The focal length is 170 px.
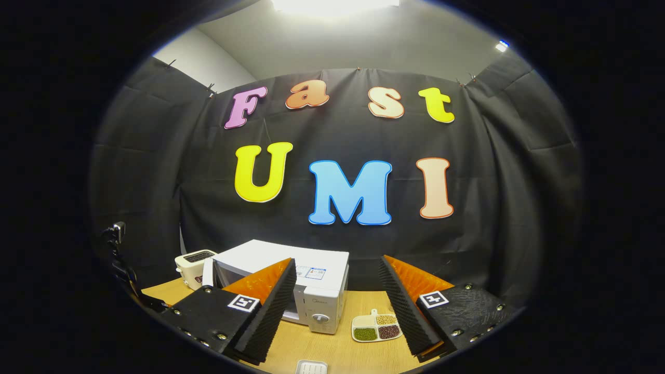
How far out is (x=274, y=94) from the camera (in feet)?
2.406

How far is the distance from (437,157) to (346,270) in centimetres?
63.5

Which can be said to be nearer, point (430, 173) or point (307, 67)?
point (430, 173)

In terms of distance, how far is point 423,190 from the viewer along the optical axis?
2.024 feet

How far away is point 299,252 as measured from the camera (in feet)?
1.758

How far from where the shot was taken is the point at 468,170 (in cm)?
57.7

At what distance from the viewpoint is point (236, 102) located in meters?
0.751

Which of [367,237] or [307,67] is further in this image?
[307,67]

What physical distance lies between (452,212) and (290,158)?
30.05 inches

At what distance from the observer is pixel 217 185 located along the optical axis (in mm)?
709

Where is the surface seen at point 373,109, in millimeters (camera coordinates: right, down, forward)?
(185, -426, 672)

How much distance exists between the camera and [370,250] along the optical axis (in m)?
0.617

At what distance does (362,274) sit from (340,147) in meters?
0.613

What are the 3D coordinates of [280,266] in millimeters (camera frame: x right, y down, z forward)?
(-48, 77, 128)

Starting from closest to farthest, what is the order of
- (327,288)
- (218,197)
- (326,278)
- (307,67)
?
(327,288)
(326,278)
(218,197)
(307,67)

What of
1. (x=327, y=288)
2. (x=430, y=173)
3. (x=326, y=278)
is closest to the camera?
(x=327, y=288)

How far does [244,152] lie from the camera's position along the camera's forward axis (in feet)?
2.327

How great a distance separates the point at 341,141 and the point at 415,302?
0.682 meters

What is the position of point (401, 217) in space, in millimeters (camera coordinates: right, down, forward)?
(270, 125, 618)

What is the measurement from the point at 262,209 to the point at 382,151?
59.0cm

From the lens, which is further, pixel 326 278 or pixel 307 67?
pixel 307 67

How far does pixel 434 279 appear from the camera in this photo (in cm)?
9.0

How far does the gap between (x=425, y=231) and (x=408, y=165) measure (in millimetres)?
322
